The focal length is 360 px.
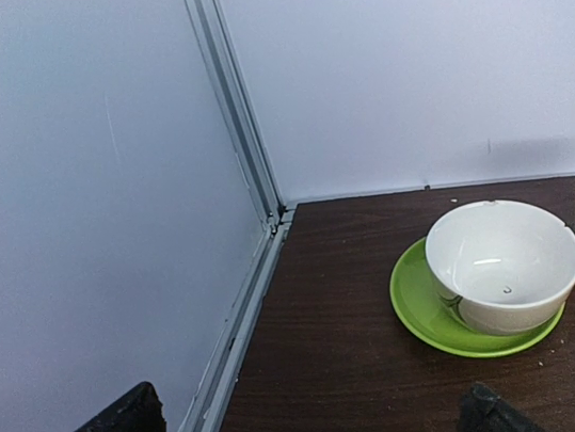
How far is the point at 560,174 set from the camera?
1.291 feet

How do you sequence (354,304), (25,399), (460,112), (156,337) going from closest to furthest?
(25,399) → (156,337) → (354,304) → (460,112)

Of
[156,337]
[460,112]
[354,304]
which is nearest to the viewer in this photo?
[156,337]

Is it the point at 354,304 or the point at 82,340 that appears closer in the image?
the point at 82,340

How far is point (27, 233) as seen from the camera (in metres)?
0.176

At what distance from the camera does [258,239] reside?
1.601ft

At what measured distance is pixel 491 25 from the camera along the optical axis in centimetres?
33.0

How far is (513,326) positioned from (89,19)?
1.254ft

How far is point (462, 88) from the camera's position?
0.382 m

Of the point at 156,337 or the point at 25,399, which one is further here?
the point at 156,337

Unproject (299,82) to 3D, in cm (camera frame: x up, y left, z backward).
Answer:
(16.8, -1.4, -43.3)

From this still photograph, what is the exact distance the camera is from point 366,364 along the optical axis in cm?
25.2

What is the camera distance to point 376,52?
15.28 inches

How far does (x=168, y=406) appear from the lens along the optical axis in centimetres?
25.5

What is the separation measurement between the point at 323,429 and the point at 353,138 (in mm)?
351

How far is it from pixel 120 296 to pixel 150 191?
0.096 meters

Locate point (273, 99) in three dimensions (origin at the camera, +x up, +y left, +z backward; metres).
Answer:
(0.152, 0.019, -0.453)

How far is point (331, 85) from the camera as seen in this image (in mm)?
425

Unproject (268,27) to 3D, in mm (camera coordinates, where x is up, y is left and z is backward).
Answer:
(232, 26, -401)

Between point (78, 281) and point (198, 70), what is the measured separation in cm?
28.0

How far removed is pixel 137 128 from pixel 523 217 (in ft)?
1.078

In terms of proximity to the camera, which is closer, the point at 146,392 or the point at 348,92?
the point at 146,392

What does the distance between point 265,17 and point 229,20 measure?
1.86 inches
